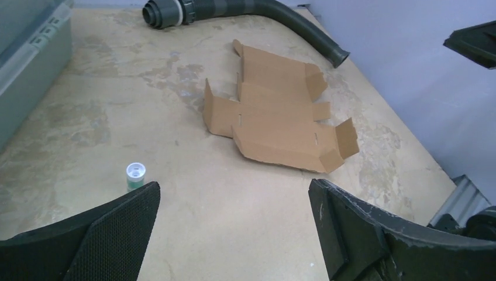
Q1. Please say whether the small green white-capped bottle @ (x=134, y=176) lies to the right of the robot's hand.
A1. no

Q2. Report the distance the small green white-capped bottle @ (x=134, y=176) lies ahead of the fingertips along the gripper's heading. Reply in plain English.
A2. It's 7.8 cm.

